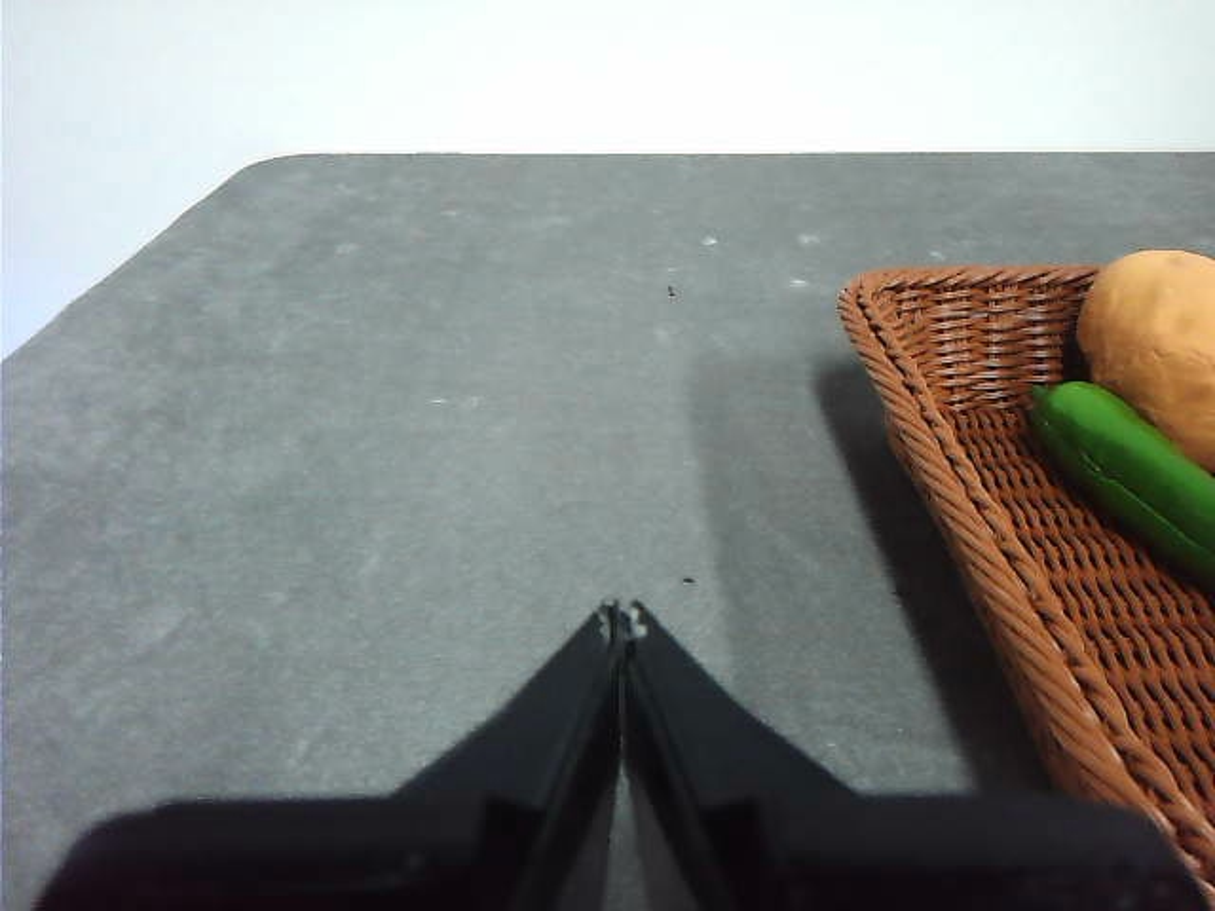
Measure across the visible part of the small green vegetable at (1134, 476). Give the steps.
Real size ≈ 3.3 cm
Opposite edges: (1103, 515), (1166, 439)
Size in pixels = √((1166 − 1103)² + (515 − 439)²) = 99 px
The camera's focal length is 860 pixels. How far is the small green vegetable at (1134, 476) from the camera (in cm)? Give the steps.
Distance = focal length × real size ÷ size in pixels = 860 × 3.3 ÷ 99 = 28.7 cm
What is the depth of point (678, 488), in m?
0.35
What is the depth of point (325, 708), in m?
0.26
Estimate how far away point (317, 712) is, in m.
0.26
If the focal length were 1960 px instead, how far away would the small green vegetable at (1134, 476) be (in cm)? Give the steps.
Distance = focal length × real size ÷ size in pixels = 1960 × 3.3 ÷ 99 = 65.3 cm
